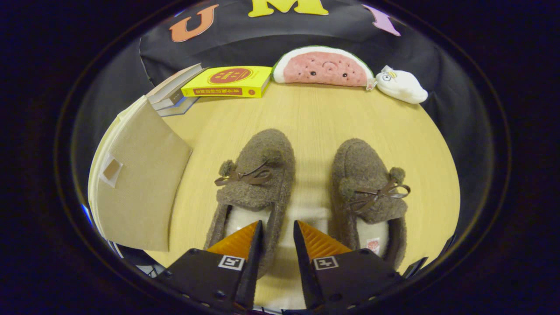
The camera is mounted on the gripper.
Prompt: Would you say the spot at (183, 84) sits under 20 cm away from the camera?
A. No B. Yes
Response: A.

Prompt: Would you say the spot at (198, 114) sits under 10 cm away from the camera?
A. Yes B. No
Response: B.

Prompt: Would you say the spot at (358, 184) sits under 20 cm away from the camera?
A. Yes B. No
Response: A.

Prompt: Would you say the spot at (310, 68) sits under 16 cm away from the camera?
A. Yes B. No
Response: B.

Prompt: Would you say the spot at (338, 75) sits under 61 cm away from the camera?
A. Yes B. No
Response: A.

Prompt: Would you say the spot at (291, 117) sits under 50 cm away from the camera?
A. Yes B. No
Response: A.

